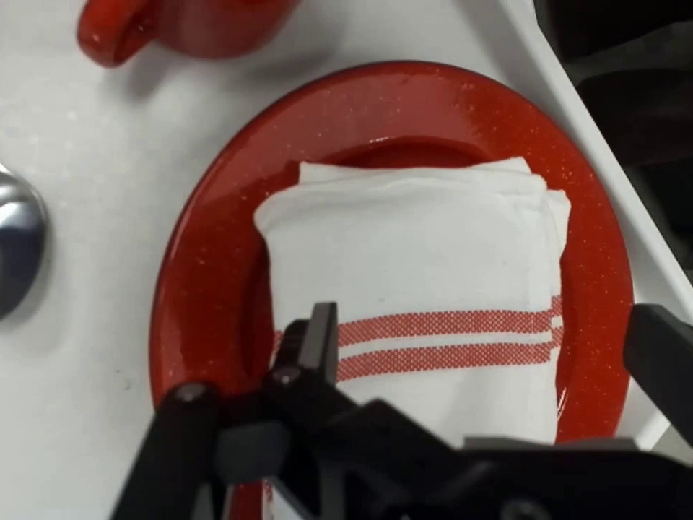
distance from the surface at (531, 144) to the red plate seen at (205, 310)?
0.183 metres
